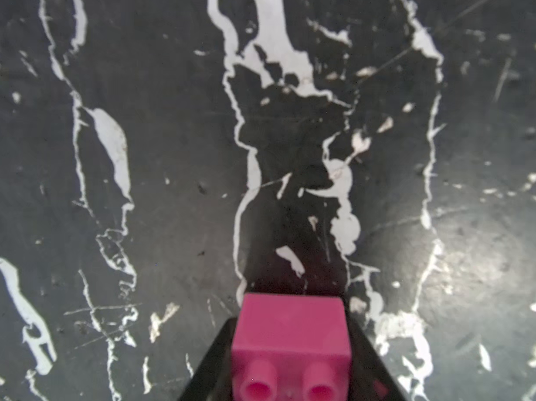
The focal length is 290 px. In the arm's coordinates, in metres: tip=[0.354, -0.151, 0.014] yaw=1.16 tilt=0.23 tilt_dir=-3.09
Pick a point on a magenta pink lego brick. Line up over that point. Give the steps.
Magenta pink lego brick: pixel (291, 348)
Spot straight below the gripper: (292, 335)
Gap right in the image ≈ 0.002 m
Gap up in the image ≈ 0.011 m, after correcting for the viewing angle (in raw pixels, the point is below the landing spot)
Image right, in the arm's axes = (cos(yaw), sin(yaw)) = (cos(1.16), sin(1.16)) = (0.399, 0.917)
Image up, in the arm's axes = (-sin(yaw), cos(yaw)) = (-0.917, 0.399)
Move = gap right × image right + gap up × image up = 0.002 × (0.399, 0.917) + 0.011 × (-0.917, 0.399) = (-0.009, 0.006) m
New position = tip + move = (0.354, -0.151) + (-0.009, 0.006) = (0.345, -0.145) m
Distance to move = √((-0.009)² + 0.006²) = 0.011 m
Lined up before moving (within 0.02 m)? 0.011 < 0.02, so yes
